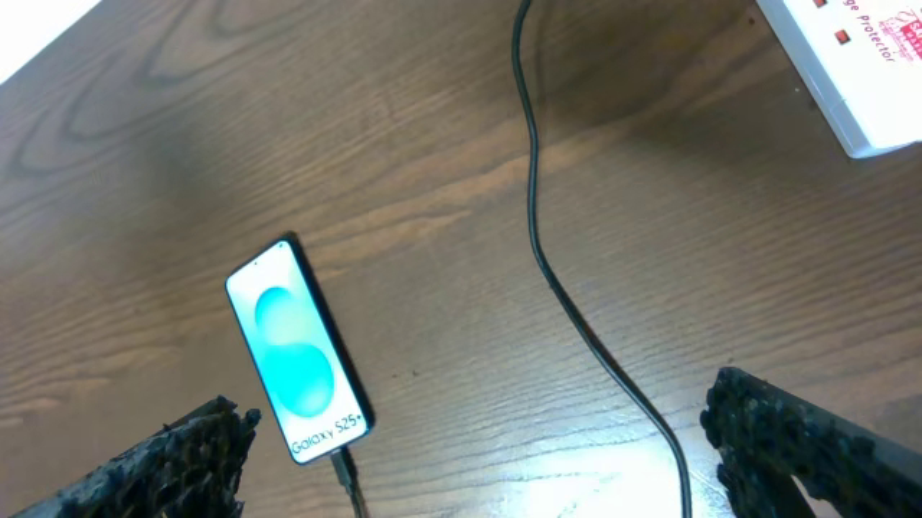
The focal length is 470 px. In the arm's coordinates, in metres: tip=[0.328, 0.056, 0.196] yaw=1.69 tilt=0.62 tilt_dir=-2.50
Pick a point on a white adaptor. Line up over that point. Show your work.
White adaptor: at (850, 38)
Going straight down, the gripper lands at: (570, 346)
Gap right in the image ≈ 0.139 m
Gap up in the image ≈ 0.156 m
Image right, in the arm's axes = (cos(yaw), sin(yaw)) = (cos(1.69), sin(1.69)) = (-0.119, 0.993)
Image up, in the arm's axes = (-sin(yaw), cos(yaw)) = (-0.993, -0.119)
Move = gap right · image right + gap up · image up = 0.139 · (-0.119, 0.993) + 0.156 · (-0.993, -0.119) = (-0.171, 0.119) m
New position = tip + move = (0.328, 0.056) + (-0.171, 0.119) = (0.157, 0.175) m
Length of the move = √((-0.171)² + 0.119²) = 0.208 m
Already lined up (within 0.02 m)? 0.208 ≥ 0.02, so no
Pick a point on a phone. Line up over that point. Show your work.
Phone: at (314, 393)
Going straight down, the gripper lands at: (570, 346)
Gap right in the image ≈ -0.181 m
Gap up in the image ≈ -0.041 m
Image right, in the arm's axes = (cos(yaw), sin(yaw)) = (cos(1.69), sin(1.69)) = (-0.119, 0.993)
Image up, in the arm's axes = (-sin(yaw), cos(yaw)) = (-0.993, -0.119)
Move = gap right · image right + gap up · image up = -0.181 · (-0.119, 0.993) + (-0.041) · (-0.993, -0.119) = (0.062, -0.175) m
New position = tip + move = (0.328, 0.056) + (0.062, -0.175) = (0.390, -0.119) m
Length of the move = √(0.062² + (-0.175)²) = 0.186 m
Already lined up (within 0.02 m)? 0.186 ≥ 0.02, so no
